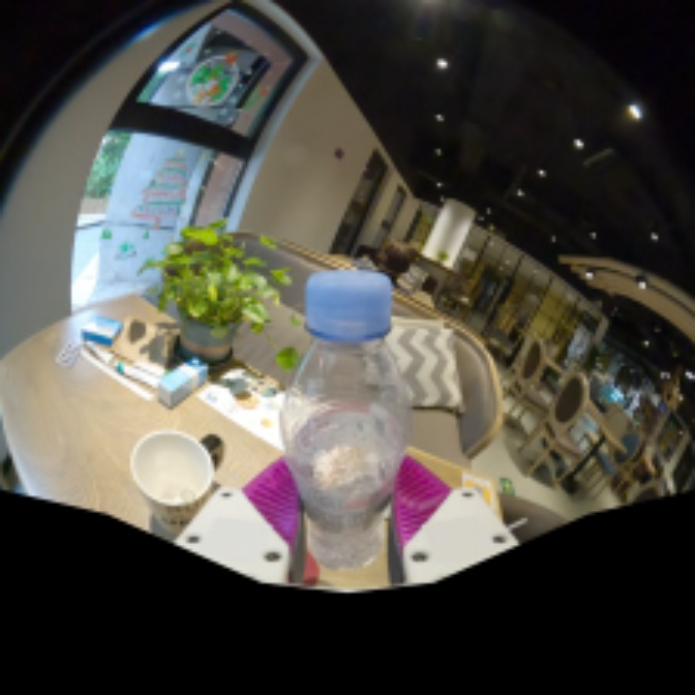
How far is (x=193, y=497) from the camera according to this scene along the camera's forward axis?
0.186 meters

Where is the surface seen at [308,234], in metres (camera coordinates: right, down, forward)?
(-0.442, -1.222, 2.768)

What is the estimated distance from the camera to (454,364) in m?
1.233

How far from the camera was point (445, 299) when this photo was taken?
4.945 metres

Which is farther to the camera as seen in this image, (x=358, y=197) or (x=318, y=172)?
(x=358, y=197)

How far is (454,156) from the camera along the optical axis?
10.043ft

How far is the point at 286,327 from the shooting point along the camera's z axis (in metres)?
1.314

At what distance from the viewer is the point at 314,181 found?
2.261 m

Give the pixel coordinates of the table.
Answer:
[79,420]

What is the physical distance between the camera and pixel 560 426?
170.8cm

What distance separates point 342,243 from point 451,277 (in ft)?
7.014

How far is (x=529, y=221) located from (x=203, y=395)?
18.770 feet

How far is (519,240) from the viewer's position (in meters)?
4.634

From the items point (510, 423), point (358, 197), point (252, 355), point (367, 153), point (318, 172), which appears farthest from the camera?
point (358, 197)

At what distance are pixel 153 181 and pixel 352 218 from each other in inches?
134.23

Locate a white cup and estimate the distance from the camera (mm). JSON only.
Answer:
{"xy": [172, 470], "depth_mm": 239}

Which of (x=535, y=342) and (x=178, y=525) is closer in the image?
(x=178, y=525)

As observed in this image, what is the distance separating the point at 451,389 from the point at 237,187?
185.7cm

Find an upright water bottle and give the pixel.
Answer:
(345,420)

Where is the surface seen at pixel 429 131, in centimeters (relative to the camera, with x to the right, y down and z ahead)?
(104.3, -277.5, 254.4)
